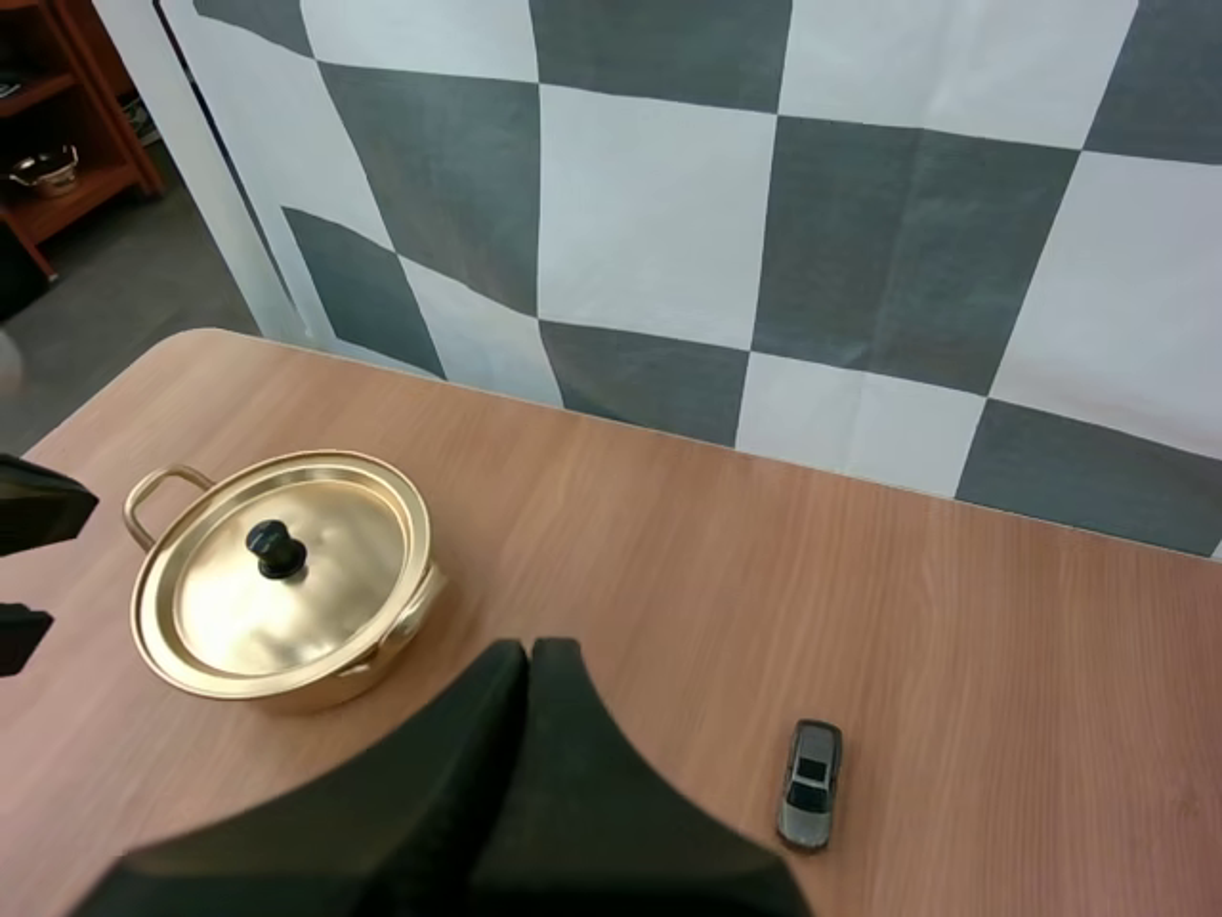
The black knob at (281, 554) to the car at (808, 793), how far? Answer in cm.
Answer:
About 31.1 centimetres.
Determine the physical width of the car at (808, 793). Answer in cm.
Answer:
About 2.6 centimetres.
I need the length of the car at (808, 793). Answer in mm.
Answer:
About 65 millimetres.
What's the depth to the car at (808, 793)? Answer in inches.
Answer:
About 14.8 inches.
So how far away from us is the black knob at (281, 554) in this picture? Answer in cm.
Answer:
About 41.2 centimetres.
